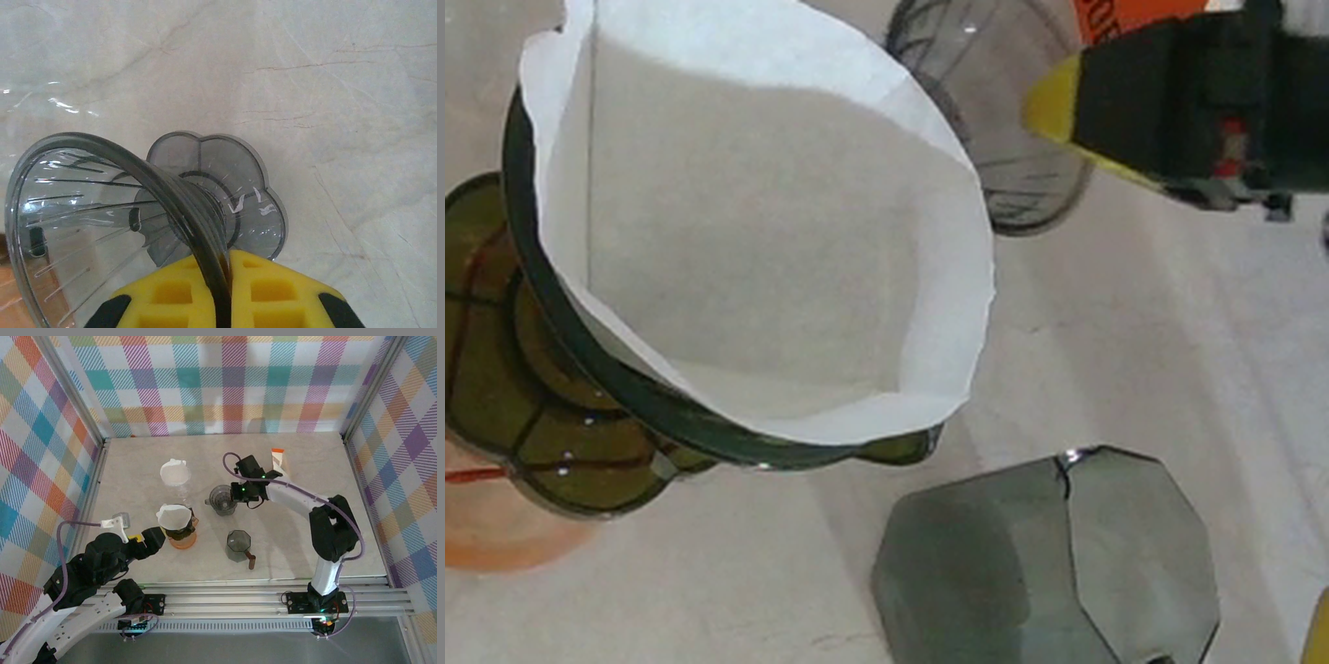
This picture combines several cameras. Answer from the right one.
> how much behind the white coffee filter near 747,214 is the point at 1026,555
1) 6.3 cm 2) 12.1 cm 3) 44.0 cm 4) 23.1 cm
2) 12.1 cm
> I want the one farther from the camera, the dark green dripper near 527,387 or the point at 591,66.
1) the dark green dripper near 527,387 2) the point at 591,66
1) the dark green dripper near 527,387
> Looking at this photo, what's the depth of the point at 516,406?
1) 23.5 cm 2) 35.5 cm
1) 23.5 cm
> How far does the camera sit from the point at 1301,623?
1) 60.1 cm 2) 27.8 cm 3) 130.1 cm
1) 60.1 cm
